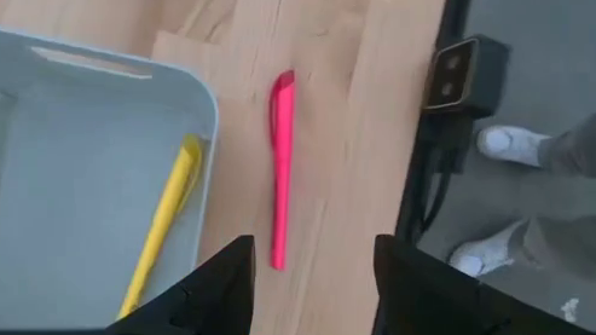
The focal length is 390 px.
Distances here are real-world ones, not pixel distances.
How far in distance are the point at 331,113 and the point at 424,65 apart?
3.31 inches

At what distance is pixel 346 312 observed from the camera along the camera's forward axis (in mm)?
291

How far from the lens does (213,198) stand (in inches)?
10.68

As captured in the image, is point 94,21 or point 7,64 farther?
point 94,21

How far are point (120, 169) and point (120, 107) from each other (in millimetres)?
42

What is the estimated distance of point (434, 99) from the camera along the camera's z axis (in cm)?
28.5

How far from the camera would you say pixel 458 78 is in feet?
0.870

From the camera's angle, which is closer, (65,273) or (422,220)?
(65,273)

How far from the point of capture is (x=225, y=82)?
0.904 ft

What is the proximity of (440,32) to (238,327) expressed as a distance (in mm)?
297

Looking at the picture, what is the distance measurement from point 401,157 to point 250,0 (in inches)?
6.28

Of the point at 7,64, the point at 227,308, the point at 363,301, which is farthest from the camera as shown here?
the point at 363,301

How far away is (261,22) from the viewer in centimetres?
28.2

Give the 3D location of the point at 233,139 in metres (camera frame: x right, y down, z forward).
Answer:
(-0.045, -0.019, 0.276)

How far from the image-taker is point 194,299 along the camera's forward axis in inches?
2.61

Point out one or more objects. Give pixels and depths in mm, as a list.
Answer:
- pale bin (62, 196): 249 mm
- yellow marker (165, 223): 254 mm
- pink marker (279, 165): 277 mm

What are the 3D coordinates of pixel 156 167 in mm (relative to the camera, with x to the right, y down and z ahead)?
(-96, 0, 262)

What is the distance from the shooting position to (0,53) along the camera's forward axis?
199mm
